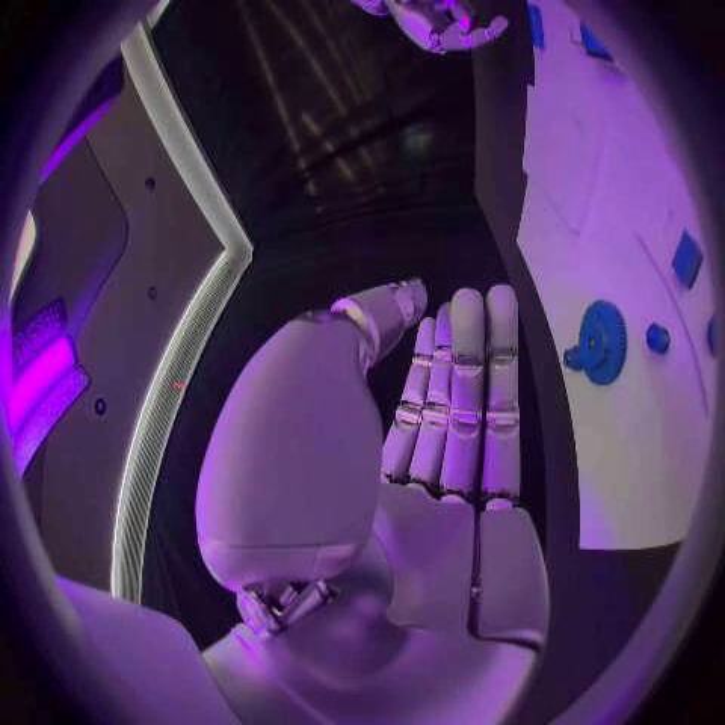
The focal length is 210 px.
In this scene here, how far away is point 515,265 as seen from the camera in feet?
1.04

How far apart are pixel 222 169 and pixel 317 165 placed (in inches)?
33.58

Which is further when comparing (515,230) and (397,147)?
(397,147)

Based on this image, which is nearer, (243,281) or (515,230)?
(515,230)

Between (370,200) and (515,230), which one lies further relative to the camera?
(370,200)

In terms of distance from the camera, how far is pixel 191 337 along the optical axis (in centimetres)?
110.8

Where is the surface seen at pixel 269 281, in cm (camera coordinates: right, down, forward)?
(-60.3, -41.3, 118.0)

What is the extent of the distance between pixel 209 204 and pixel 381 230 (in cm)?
138.3

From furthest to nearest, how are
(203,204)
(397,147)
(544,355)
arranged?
(203,204) > (397,147) > (544,355)

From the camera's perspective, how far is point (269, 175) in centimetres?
106.6

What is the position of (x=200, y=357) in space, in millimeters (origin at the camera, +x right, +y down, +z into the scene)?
(-1147, -31, 1156)

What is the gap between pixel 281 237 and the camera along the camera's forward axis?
139.6 cm

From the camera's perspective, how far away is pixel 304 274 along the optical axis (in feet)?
3.50

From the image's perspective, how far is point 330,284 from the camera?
0.95 meters

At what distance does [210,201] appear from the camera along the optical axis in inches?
45.19

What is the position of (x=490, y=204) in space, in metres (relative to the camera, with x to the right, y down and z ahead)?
(0.316, -0.318, 0.398)

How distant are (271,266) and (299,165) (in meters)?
0.57

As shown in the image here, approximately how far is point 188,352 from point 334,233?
46.25 inches

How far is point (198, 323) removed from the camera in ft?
3.77

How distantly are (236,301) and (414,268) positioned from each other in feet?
3.94

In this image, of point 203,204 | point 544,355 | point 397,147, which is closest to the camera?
point 544,355

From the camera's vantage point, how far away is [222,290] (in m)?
1.29

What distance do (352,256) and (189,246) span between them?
124.7 cm
